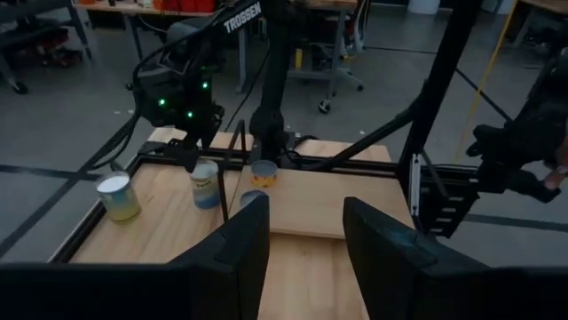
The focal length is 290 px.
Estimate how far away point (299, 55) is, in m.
3.072
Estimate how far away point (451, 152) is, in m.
2.472
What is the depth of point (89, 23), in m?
4.304
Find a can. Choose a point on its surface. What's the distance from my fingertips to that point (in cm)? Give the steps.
Where the fingertips would meet: at (312, 213), depth ≈ 11.0 cm
Can: at (115, 190), depth ≈ 59.0 cm
Ahead = object depth - fingertip depth = 59.0 - 11.0 = 48.0 cm
Right of the fingertips ≈ -36.1 cm
Down from the fingertips ≈ 3.9 cm
Distance = √(ahead² + right² + down²) = √(48.0² + (-36.1)² + 3.9²) = 60.2 cm
